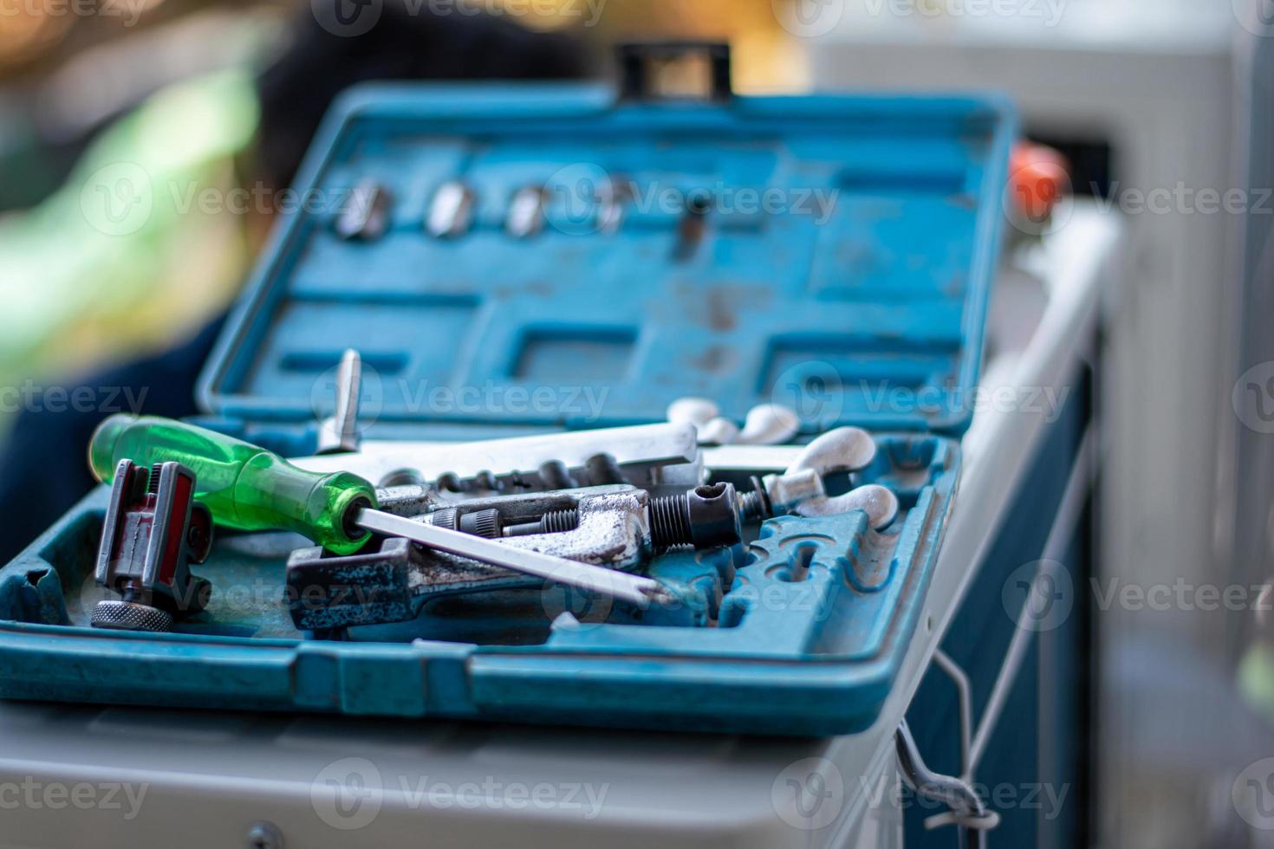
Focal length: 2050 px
The estimated depth of the toolbox lid from the camera is 91.2 centimetres.
The z-distance from the camera to the spot at (468, 620) is 66.5 centimetres.
Along the camera's viewing axis, the screwdriver is 66.8 centimetres out.
Looking through the camera, the spot at (213, 502) is about 70.7 centimetres away.
From where the picture was taken, the spot at (640, 687) is about 59.2 centimetres away.
Along the camera's viewing axis, the spot at (519, 670) is 60.1 centimetres out.
The real-world distance between the toolbox lid seen at (632, 262) and the screwdriver seen at (317, 501) is approximately 28.2 centimetres.
